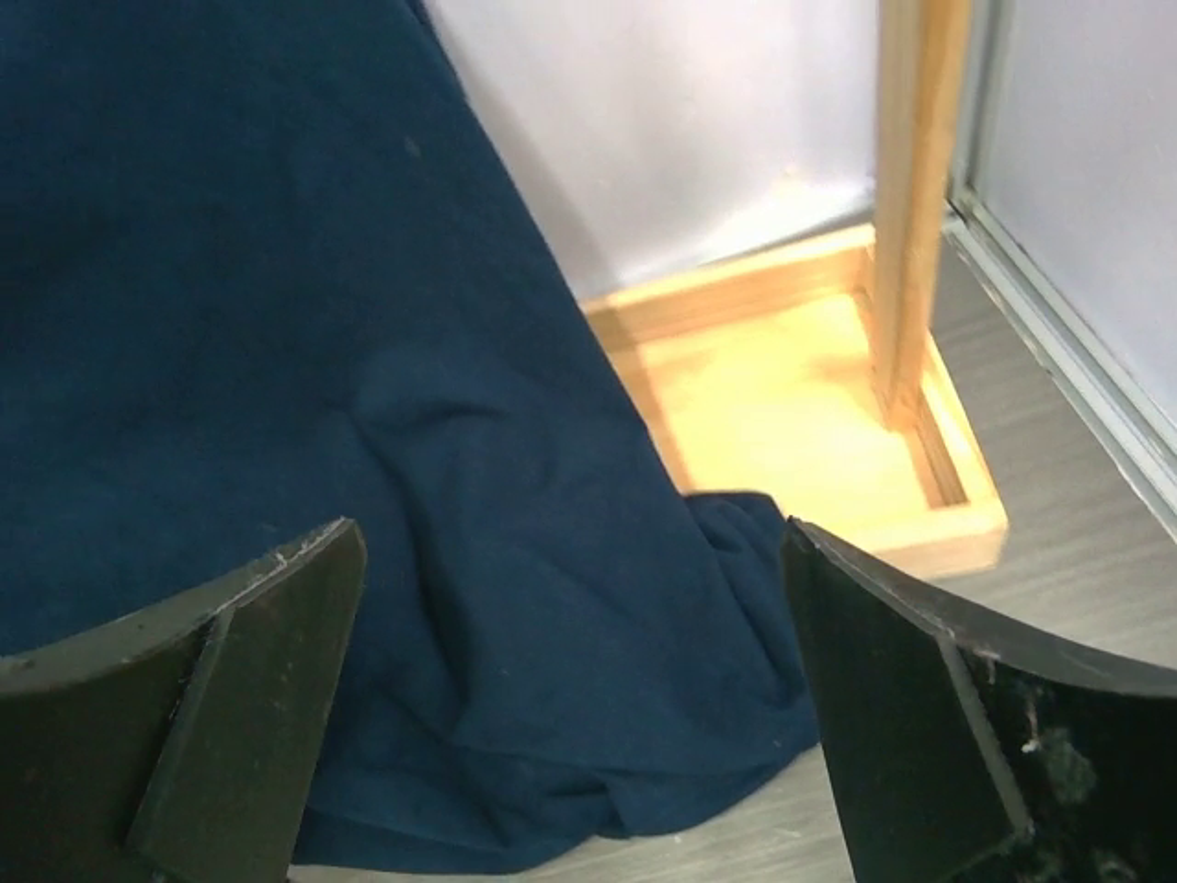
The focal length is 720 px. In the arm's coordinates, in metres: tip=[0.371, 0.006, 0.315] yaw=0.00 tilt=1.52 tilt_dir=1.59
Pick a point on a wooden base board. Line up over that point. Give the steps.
Wooden base board: at (742, 357)
Going straight down, the gripper lands at: (754, 807)
Error right in the image ≈ 0.035 m
Error up in the image ≈ 0.297 m
Image right, in the arm's axes = (cos(yaw), sin(yaw)) = (cos(0.00), sin(0.00)) = (1.000, 0.000)
Image up, in the arm's axes = (-sin(yaw), cos(yaw)) = (0.000, 1.000)
Move = error right · image right + error up · image up = 0.035 · (1.000, 0.000) + 0.297 · (0.000, 1.000) = (0.035, 0.297) m
Target = tip + move = (0.371, 0.006) + (0.035, 0.297) = (0.406, 0.303) m
Length of the move = √(0.035² + 0.297²) = 0.299 m
Already lined up (within 0.02 m)? 0.299 ≥ 0.02, so no
